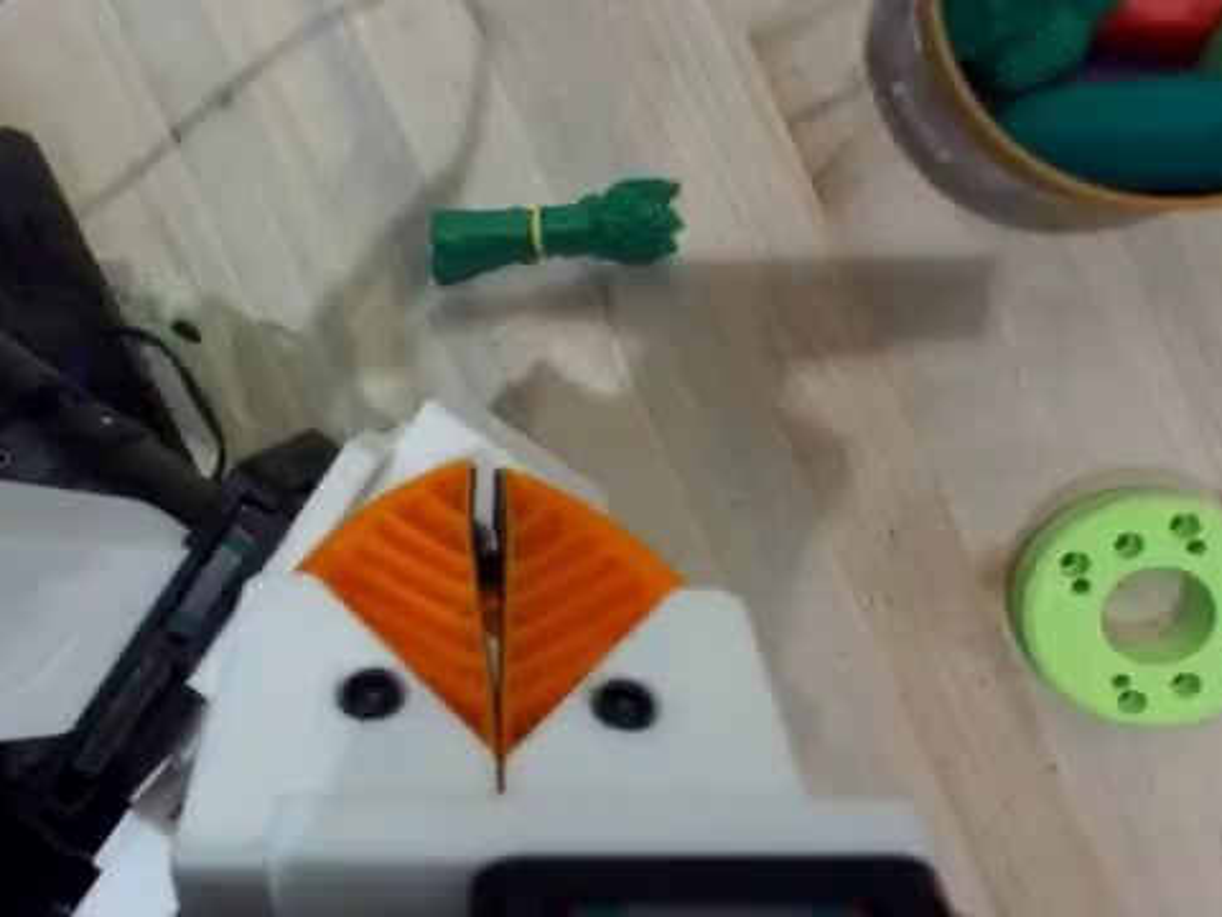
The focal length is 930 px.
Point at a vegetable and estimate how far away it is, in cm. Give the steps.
Location: (556, 227)
Endpoints: (428, 244), (681, 216)
Size in the image = √((681 - 428)² + (244 - 216)²) = 255 px
Actual size ≈ 9.7 cm
Distance from the camera = focal length × actual size / size in the image = 930 × 9.7 / 255 = 35.4 cm
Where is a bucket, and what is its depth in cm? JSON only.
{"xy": [976, 131], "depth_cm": 26.5}
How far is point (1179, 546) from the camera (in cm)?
33.6
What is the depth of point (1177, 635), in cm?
35.3
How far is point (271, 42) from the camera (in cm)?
38.9
